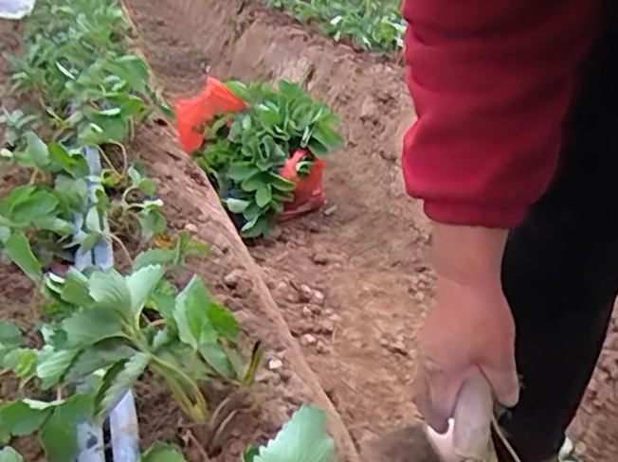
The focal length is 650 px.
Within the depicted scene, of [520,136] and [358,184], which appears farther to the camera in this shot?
[358,184]

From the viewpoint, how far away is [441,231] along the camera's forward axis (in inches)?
19.46

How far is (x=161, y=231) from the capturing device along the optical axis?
33.66 inches

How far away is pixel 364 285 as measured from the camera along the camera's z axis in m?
1.134

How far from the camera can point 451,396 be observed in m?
0.496

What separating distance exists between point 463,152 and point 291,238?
887mm

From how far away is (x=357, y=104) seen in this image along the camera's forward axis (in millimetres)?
1533

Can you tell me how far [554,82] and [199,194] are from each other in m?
0.729

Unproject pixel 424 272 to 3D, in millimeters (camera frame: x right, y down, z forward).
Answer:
(199, 71, 1120)

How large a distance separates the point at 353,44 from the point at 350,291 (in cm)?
88.7

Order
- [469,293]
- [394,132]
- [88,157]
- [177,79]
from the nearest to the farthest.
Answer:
[469,293], [88,157], [394,132], [177,79]

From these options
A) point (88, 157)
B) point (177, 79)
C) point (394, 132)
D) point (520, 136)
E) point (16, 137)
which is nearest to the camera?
point (520, 136)

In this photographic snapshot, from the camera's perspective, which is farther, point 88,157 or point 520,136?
point 88,157

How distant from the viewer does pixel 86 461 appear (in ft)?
1.675

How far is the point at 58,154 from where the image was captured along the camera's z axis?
91.1 cm

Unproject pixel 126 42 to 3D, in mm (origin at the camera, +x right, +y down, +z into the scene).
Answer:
(-523, -542, 1855)

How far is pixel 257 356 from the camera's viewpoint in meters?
0.561

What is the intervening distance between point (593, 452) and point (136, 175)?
69.0 centimetres

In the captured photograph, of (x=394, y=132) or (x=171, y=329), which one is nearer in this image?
(x=171, y=329)

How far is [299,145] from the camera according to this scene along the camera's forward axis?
1.245 m

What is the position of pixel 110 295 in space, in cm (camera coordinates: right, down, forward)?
(-13.3, 4.3, 43.2)

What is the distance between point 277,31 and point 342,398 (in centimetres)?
160.5

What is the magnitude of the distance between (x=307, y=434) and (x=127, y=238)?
552 mm
